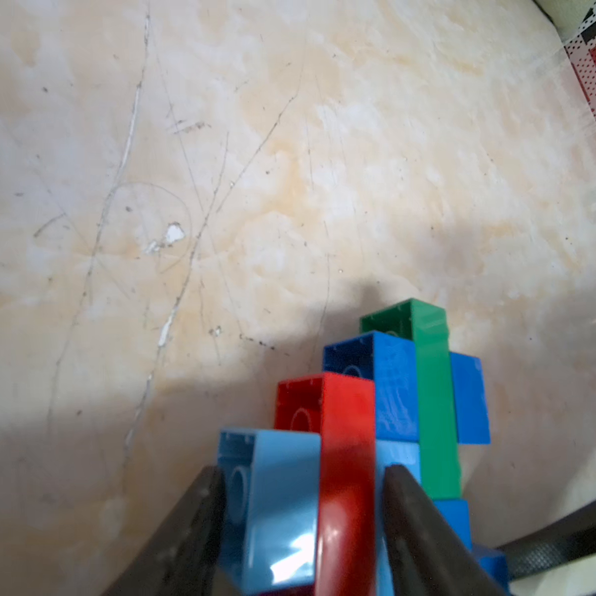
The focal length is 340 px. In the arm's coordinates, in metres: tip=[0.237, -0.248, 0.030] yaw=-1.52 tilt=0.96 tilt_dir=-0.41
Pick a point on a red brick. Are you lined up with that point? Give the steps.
Red brick: at (340, 428)
Going straight down, the gripper lands at: (302, 484)
Error right in the picture ≈ 0.006 m
Error up in the picture ≈ 0.014 m
Picture right, in the arm's axes = (cos(yaw), sin(yaw)) = (cos(-1.52), sin(-1.52)) = (0.051, -0.999)
Picture up, in the arm's axes = (-sin(yaw), cos(yaw)) = (0.999, 0.051)
Move = error right * picture right + error up * picture up = 0.006 * (0.051, -0.999) + 0.014 * (0.999, 0.051) = (0.014, -0.005) m
Goal = tip + move = (0.237, -0.248) + (0.014, -0.005) = (0.251, -0.253) m
Distance to move = sqrt(0.014^2 + (-0.005)^2) = 0.015 m
Lined up (within 0.02 m)? 0.015 < 0.02, so yes
